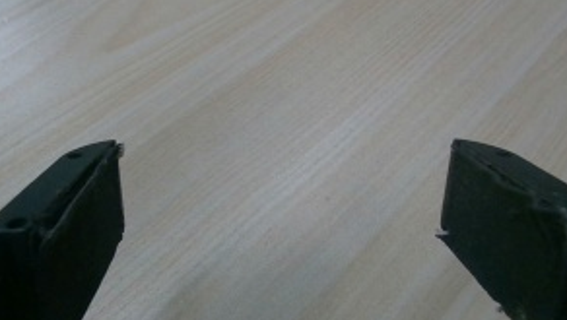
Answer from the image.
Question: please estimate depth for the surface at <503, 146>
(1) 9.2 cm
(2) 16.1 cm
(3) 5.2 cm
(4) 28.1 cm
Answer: 2

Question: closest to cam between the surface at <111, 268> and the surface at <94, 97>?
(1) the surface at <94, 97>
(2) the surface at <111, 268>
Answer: 2

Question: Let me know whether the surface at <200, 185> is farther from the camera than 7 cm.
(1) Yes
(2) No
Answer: 1

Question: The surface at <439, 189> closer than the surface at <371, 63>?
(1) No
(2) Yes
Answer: 2

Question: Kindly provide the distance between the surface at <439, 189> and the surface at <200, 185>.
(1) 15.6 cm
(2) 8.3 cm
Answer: 2

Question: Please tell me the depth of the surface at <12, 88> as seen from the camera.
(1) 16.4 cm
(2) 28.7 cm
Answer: 1

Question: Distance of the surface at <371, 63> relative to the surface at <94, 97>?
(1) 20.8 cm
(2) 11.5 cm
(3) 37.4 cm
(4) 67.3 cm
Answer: 2

